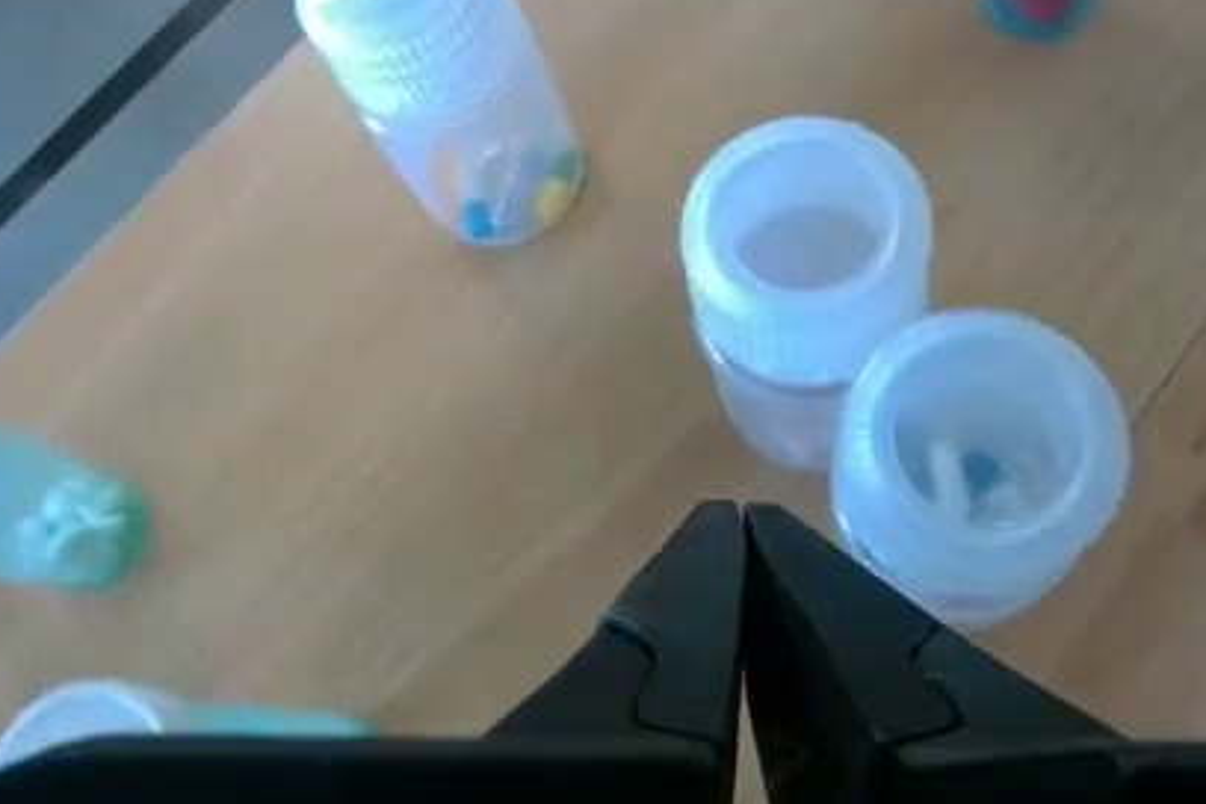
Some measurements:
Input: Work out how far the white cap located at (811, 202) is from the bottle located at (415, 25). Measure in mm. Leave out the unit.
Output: 70
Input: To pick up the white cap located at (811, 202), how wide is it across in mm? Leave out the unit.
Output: 31
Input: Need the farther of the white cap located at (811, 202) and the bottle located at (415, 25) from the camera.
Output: bottle
